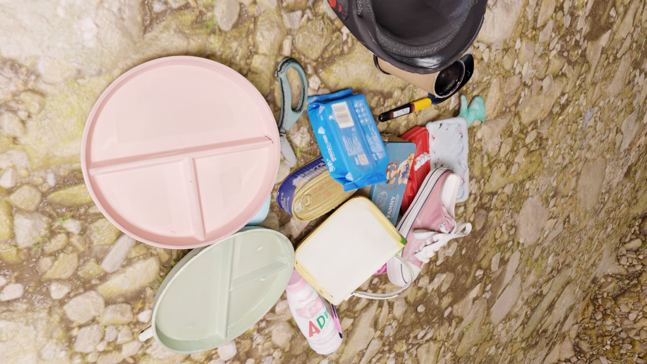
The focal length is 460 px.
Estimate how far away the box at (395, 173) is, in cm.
82.5
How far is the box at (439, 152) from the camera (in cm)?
91.6
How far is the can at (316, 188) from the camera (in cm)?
74.0
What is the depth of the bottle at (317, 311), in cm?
83.1
